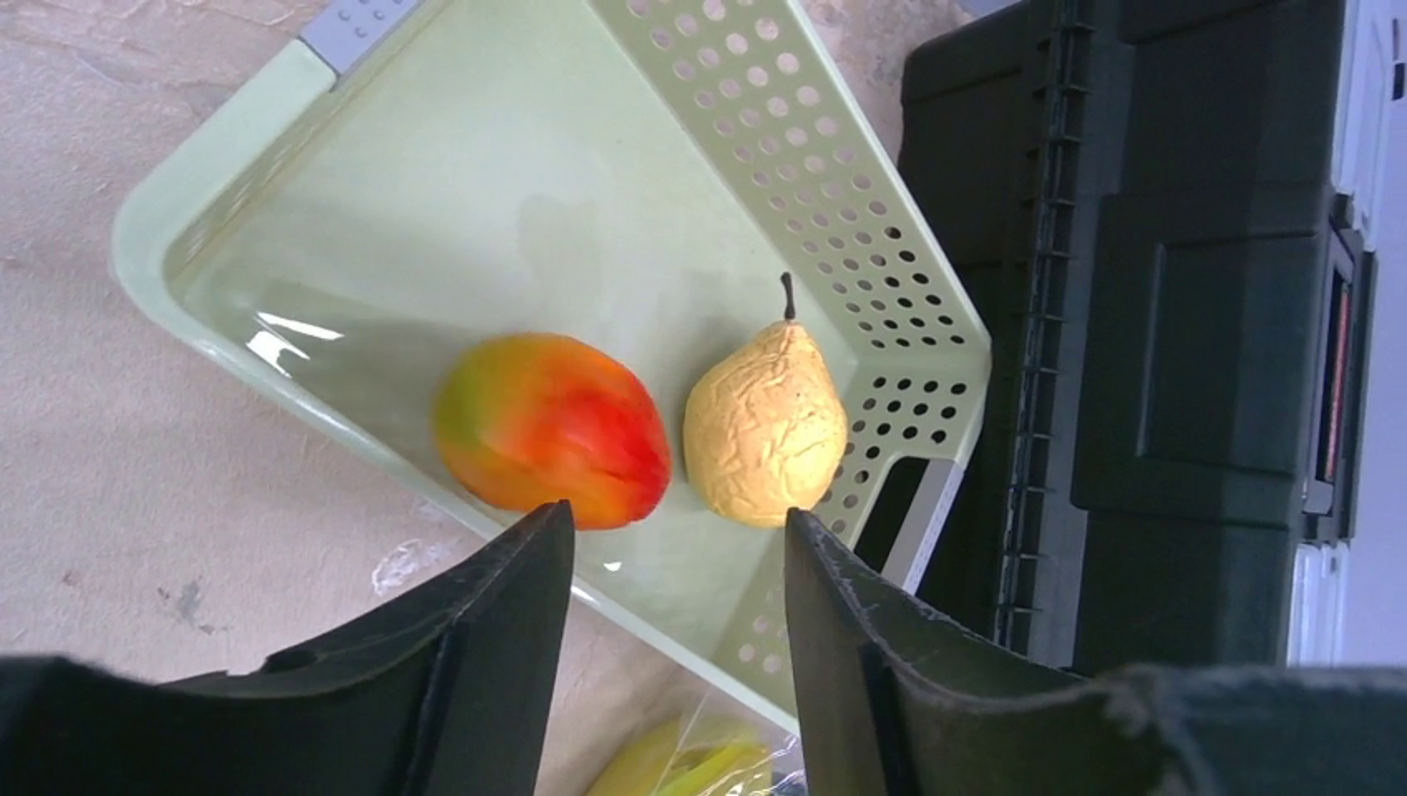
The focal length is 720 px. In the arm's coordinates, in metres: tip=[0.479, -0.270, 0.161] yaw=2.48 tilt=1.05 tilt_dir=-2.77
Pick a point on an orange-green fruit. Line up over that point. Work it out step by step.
Orange-green fruit: at (550, 430)
Where the gripper would land: (510, 485)
Offset right in the picture ≈ 0.007 m
Offset up in the picture ≈ 0.016 m
Picture right, in the arm's axes = (cos(yaw), sin(yaw)) = (cos(2.48), sin(2.48)) = (-0.789, 0.614)
Picture up, in the arm's axes = (-sin(yaw), cos(yaw)) = (-0.614, -0.789)
Move = offset right × picture right + offset up × picture up = 0.007 × (-0.789, 0.614) + 0.016 × (-0.614, -0.789) = (-0.015, -0.008) m
Target = tip + move = (0.479, -0.270) + (-0.015, -0.008) = (0.464, -0.278) m
Length of the move = √((-0.015)² + (-0.008)²) = 0.017 m
Lined up before moving (within 0.02 m)? 0.017 < 0.02, so yes
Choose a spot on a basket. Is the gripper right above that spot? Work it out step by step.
Basket: at (490, 166)
Where the gripper would land: (510, 485)
Offset right in the picture ≈ 0.020 m (measured in the arm's xy plane; from this camera angle, the point appears left of the landing spot)
Offset up in the picture ≈ 0.111 m
Picture right, in the arm's axes = (cos(yaw), sin(yaw)) = (cos(2.48), sin(2.48)) = (-0.789, 0.614)
Picture up, in the arm's axes = (-sin(yaw), cos(yaw)) = (-0.614, -0.789)
Move = offset right × picture right + offset up × picture up = 0.020 × (-0.789, 0.614) + 0.111 × (-0.614, -0.789) = (-0.084, -0.075) m
Target = tip + move = (0.479, -0.270) + (-0.084, -0.075) = (0.395, -0.345) m
Length of the move = √((-0.084)² + (-0.075)²) = 0.113 m
Lined up (within 0.02 m)? 0.113 ≥ 0.02, so no
